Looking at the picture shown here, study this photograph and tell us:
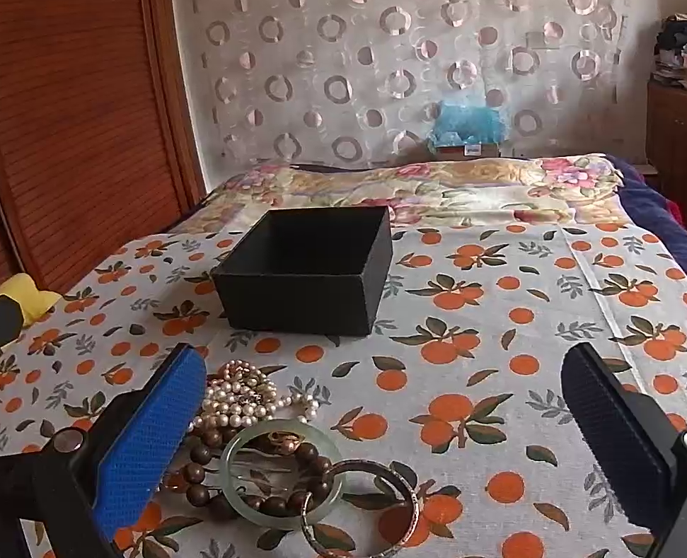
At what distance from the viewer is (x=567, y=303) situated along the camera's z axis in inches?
13.06

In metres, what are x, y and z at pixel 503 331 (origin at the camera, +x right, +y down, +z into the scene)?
(0.122, 0.042, 0.320)

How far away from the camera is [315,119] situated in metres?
2.173

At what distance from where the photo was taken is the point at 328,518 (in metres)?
0.214

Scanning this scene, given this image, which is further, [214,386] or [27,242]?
[27,242]

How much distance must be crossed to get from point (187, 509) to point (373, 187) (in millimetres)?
1295

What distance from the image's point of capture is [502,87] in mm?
1890

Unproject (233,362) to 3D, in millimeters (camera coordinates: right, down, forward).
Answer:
(-84, 65, 323)

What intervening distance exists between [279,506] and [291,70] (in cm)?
220.4

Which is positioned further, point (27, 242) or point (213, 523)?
point (27, 242)

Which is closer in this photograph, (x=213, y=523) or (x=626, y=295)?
(x=213, y=523)

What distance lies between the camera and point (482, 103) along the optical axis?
1.962m

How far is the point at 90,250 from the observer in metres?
1.053

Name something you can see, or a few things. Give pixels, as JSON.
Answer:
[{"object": "metal bangle", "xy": [359, 515]}, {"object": "open black box", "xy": [306, 267]}, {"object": "pale green bangle", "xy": [281, 472]}, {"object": "pearl strand", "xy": [239, 398]}]

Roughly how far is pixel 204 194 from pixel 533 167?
1892mm

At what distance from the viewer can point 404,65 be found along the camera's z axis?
1940 millimetres

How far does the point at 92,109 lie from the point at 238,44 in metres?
1.295

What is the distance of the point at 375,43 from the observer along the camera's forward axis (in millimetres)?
1904
